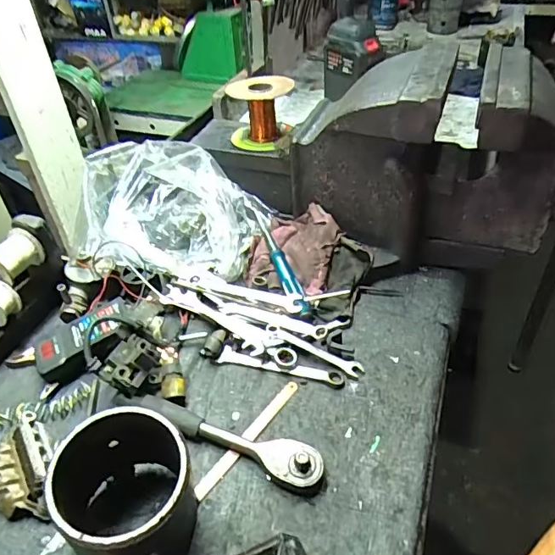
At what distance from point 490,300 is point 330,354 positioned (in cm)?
102.0

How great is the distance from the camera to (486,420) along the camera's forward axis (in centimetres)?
138.0

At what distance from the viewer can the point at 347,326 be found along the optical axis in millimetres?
639

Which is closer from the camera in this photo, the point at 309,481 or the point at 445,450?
the point at 309,481

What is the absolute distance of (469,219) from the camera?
648 mm

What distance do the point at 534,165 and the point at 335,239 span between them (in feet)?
0.843

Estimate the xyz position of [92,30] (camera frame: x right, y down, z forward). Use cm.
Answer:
(-64.7, -86.4, 169.9)

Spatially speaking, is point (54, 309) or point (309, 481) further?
point (54, 309)

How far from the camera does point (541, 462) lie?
131.9 centimetres

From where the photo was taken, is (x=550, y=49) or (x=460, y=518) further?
(x=550, y=49)

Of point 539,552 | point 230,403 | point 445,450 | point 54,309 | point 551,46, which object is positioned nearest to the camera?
point 539,552

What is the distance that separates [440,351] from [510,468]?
914mm

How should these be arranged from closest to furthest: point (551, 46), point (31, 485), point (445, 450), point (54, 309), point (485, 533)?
1. point (31, 485)
2. point (54, 309)
3. point (485, 533)
4. point (445, 450)
5. point (551, 46)

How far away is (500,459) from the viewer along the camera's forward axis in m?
1.324

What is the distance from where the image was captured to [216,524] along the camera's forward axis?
46.9 centimetres

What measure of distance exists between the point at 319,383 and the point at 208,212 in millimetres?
303

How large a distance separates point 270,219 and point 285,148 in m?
0.104

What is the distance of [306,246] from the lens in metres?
0.674

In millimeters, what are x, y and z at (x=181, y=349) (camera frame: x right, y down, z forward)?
(-123, 92, 626)

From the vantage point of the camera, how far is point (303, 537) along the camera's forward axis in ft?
1.512

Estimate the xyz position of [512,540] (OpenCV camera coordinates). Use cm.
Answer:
(56.4, 63.1, 117.8)

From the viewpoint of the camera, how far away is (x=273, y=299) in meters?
0.640

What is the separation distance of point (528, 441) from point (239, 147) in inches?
46.29
